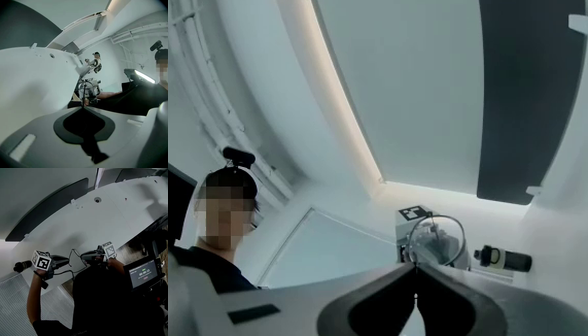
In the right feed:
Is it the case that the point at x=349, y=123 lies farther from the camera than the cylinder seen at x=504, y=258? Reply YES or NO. YES
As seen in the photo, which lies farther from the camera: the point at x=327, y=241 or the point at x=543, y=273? point at x=327, y=241
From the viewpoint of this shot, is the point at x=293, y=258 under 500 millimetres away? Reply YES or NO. NO
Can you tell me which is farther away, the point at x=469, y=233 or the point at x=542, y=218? point at x=469, y=233
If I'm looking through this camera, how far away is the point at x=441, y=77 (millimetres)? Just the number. 544
